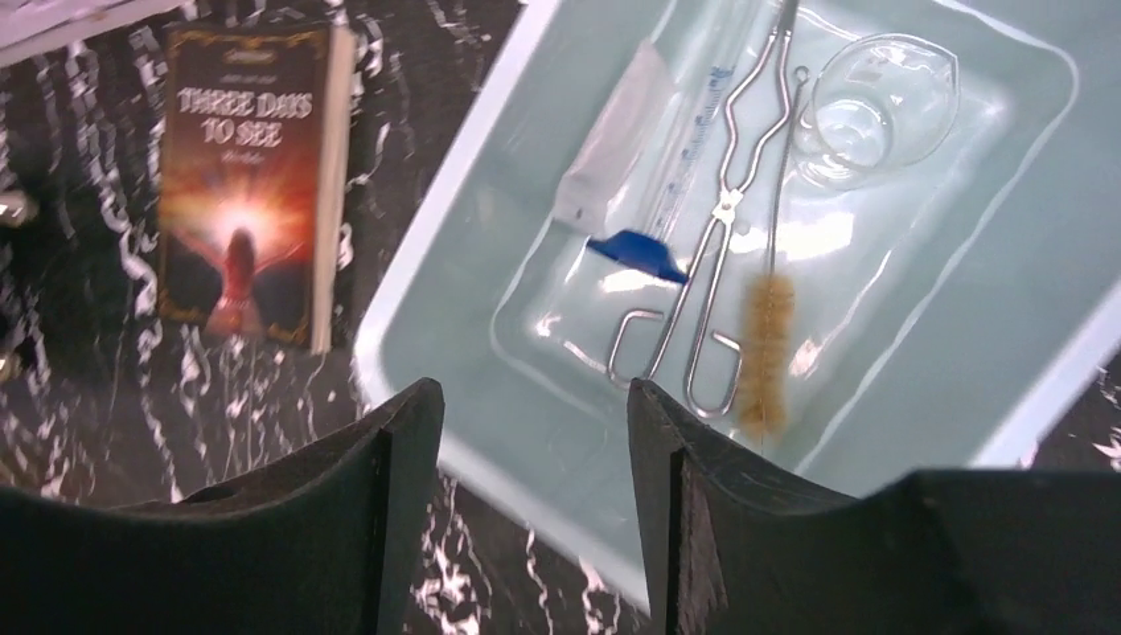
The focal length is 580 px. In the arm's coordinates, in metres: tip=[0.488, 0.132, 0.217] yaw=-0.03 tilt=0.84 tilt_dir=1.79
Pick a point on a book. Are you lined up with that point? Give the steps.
Book: at (258, 78)
Spot straight below the gripper: (633, 332)
Error right in the image ≈ -0.246 m
Error up in the image ≈ 0.167 m
Image right, in the arm's axes = (cos(yaw), sin(yaw)) = (cos(-0.03), sin(-0.03)) = (1.000, -0.030)
Image up, in the arm's axes = (-sin(yaw), cos(yaw)) = (0.030, 1.000)
Move = error right * image right + error up * image up = -0.246 * (1.000, -0.030) + 0.167 * (0.030, 1.000) = (-0.241, 0.174) m
New position = tip + move = (0.488, 0.132) + (-0.241, 0.174) = (0.247, 0.306) m
Distance to move = sqrt((-0.241)^2 + 0.174^2) = 0.297 m
Lined up (within 0.02 m)? 0.297 >= 0.02, so no
